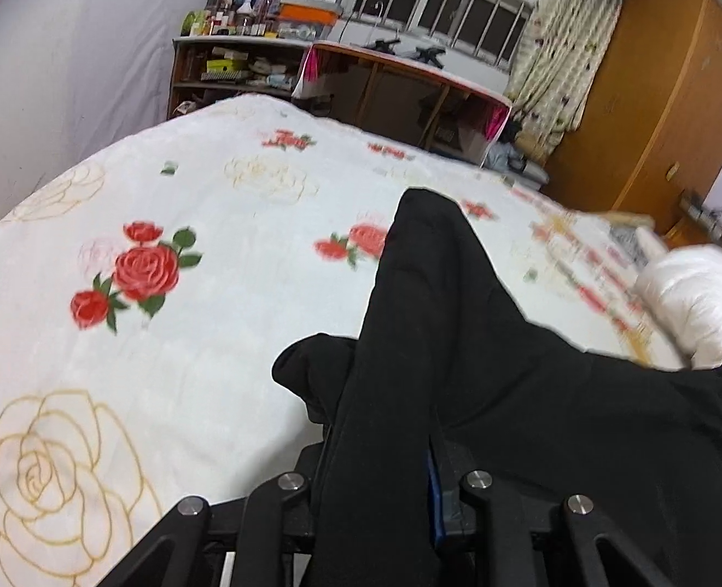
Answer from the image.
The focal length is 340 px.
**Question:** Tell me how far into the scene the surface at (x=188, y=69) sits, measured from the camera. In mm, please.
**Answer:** It's 1277 millimetres away.

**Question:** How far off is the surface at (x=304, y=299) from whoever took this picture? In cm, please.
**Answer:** It's roughly 37 centimetres from the lens.

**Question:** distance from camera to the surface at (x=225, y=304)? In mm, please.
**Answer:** Roughly 328 millimetres.

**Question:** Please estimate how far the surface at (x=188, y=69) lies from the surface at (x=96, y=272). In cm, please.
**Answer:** Straight line: 163 centimetres.

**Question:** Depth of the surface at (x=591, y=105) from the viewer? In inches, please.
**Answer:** 53 inches, roughly.

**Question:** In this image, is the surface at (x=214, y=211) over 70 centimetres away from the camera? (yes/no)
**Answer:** no

